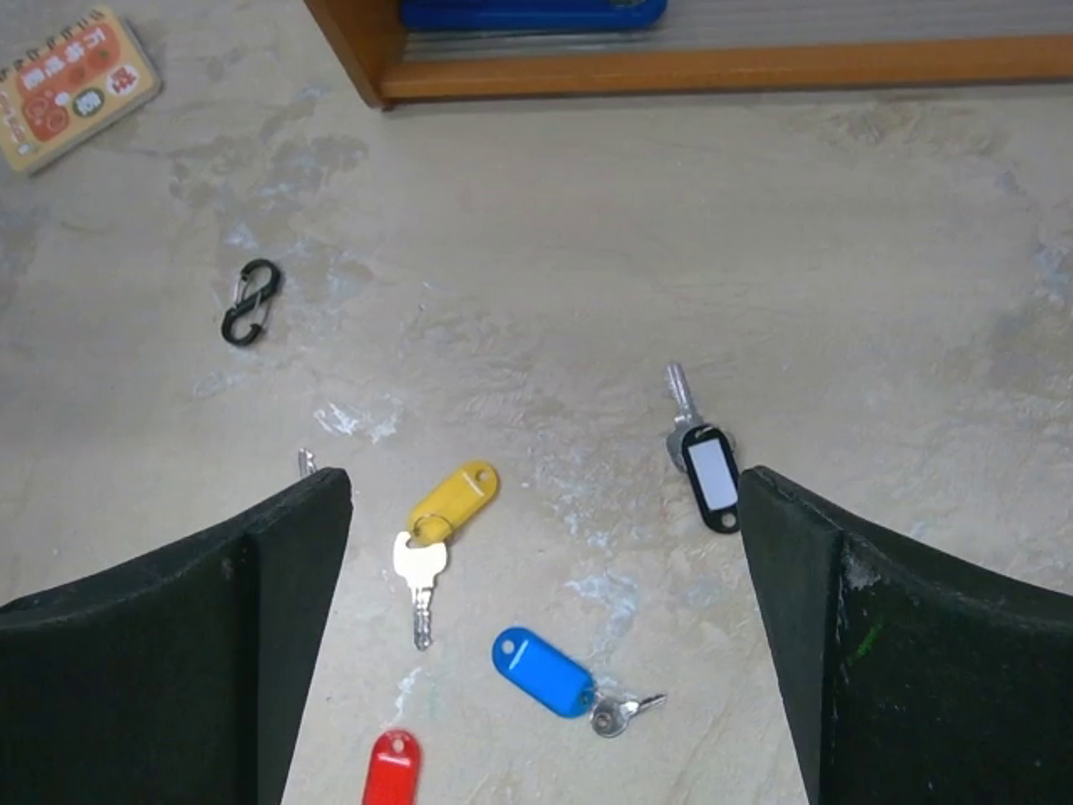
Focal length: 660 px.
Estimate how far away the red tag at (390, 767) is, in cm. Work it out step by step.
Actual size ≈ 2.3 cm
Edge pixels: (369, 764), (419, 773)
Size in the image = √((419 − 369)² + (773 − 764)²) = 51 px
Depth = focal length × actual size / size in the image = 660 × 2.3 / 51 = 29.8 cm
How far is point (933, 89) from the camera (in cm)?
33.3
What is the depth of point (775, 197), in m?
0.33
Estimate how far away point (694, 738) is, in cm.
26.9
